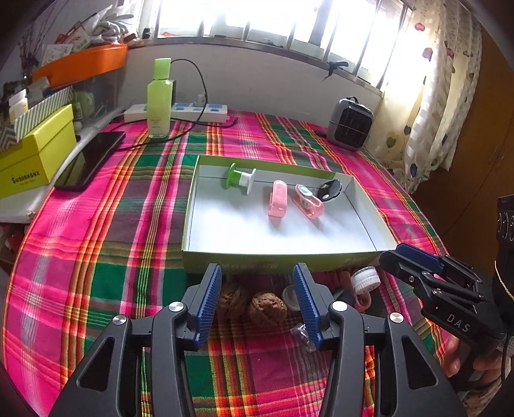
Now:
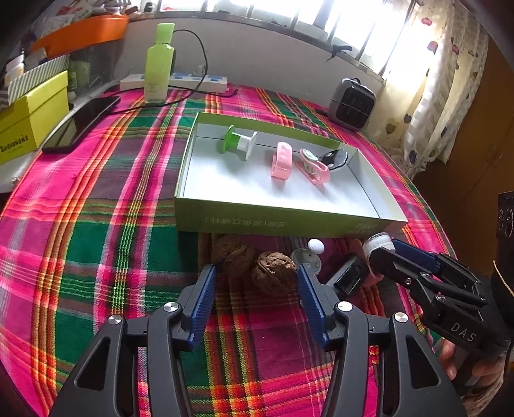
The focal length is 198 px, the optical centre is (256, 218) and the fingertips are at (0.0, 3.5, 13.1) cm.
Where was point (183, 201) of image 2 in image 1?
[189, 253]
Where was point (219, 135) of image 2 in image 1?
[221, 175]
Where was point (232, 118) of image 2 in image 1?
[232, 157]
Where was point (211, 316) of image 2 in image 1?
[216, 342]
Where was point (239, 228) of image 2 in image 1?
[237, 270]
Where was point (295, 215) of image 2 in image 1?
[286, 258]
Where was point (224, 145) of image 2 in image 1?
[227, 182]
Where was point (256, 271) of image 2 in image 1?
[251, 308]
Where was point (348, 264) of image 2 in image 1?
[337, 293]
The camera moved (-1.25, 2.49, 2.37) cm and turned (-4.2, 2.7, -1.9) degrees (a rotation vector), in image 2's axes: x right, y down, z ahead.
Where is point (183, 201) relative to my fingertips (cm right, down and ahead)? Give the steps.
Same point in image 1: (189, 253)
Lens distortion: too large to triangulate
Depth ≈ 11.7 cm
Right of the camera ≈ -4.5 cm
Down from the camera ≈ -1.1 cm
Offset = (right, down, depth) - fingertips = (-4.5, -1.1, 11.7) - (0.0, 3.5, 13.1) = (-4.5, -4.6, -1.4) cm
Between the fingers? no
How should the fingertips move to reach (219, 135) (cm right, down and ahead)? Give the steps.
Same point in image 1: (221, 175)
Lens distortion: too large to triangulate
Depth ≈ 23.2 cm
Right of the camera ≈ -4.7 cm
Down from the camera ≈ -10.4 cm
Offset = (right, down, depth) - fingertips = (-4.7, -10.4, 23.2) - (0.0, 3.5, 13.1) = (-4.7, -13.9, 10.1) cm
Between the fingers? no
